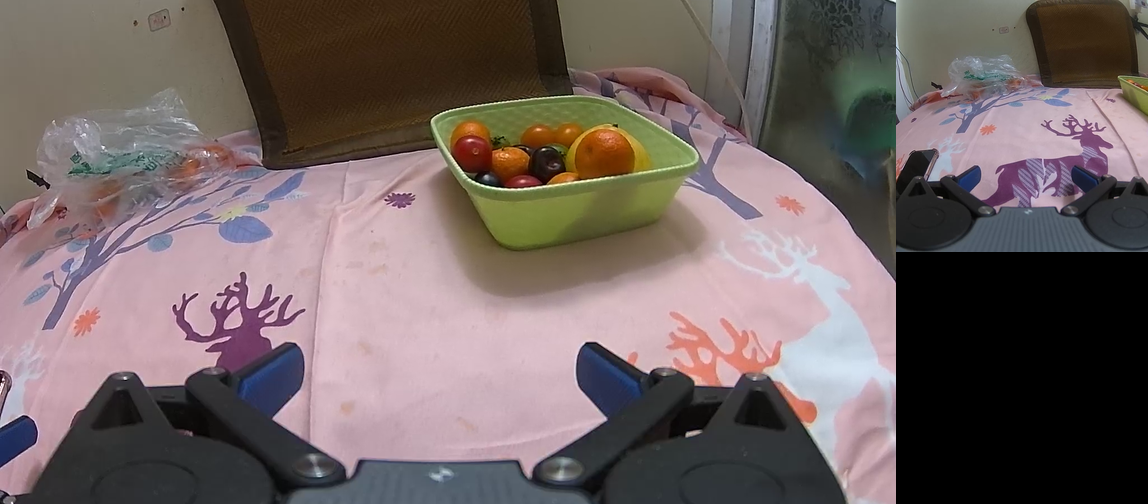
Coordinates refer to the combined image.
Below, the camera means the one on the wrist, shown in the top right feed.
The light green square plastic bowl @ 1144,101 is how far from the camera, in inches? Round it. 8
If you measured from the camera, how much farther would point 947,29 be than point 1114,28, in inches? Round it. 3
Determine whether point 939,53 is positioned farther from the camera than the brown woven mat @ 1082,43. Yes.
Measure how much further back point 961,85 is relative to point 1087,140. In inches, please. Round it. 8
Range to point 1001,159, in inches? Round it. 8
How far would I have to move to get from the light green square plastic bowl @ 1144,101 to the brown woven mat @ 1082,43 in a straight line, in inches? Round it. 12
the camera and point 970,196 more than 2 inches apart? Yes.
Find the real distance, not the image one, between point 1001,159 and point 1087,140. In inches, please. Round it. 5
